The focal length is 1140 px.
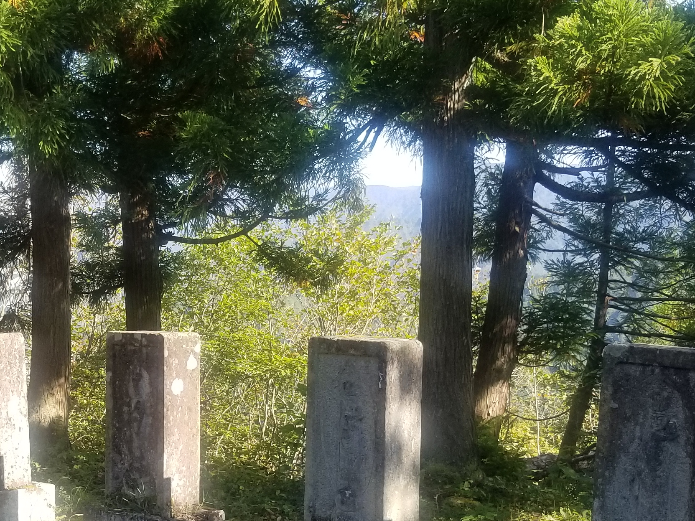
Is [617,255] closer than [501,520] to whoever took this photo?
No

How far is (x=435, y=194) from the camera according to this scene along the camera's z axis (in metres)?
9.14

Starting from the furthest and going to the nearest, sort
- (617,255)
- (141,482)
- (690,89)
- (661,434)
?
(617,255)
(690,89)
(141,482)
(661,434)

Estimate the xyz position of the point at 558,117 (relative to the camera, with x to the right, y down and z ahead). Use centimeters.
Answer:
(143, -98, 819)

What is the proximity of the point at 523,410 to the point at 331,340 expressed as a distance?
1034 cm

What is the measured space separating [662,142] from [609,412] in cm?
423

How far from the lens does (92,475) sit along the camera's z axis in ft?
32.0

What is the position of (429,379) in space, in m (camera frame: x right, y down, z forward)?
(0.63, 0.94, 9.09)

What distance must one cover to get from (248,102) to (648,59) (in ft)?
10.4

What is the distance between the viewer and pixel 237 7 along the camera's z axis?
8.75m

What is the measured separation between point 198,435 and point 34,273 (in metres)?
4.56

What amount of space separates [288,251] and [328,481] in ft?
17.3

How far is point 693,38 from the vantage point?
26.3 ft

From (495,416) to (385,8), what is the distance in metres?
3.81

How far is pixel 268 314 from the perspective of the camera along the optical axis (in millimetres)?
12084

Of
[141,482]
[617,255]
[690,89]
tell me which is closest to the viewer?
[141,482]

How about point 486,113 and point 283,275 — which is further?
point 283,275

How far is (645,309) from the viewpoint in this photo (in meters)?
10.5

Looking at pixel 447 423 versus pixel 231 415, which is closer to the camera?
pixel 447 423

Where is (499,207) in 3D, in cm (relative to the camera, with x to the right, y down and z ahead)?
(134, -47, 1059)

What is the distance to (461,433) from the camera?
360 inches

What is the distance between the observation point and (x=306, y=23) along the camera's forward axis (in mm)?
9186

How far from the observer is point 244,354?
38.4ft
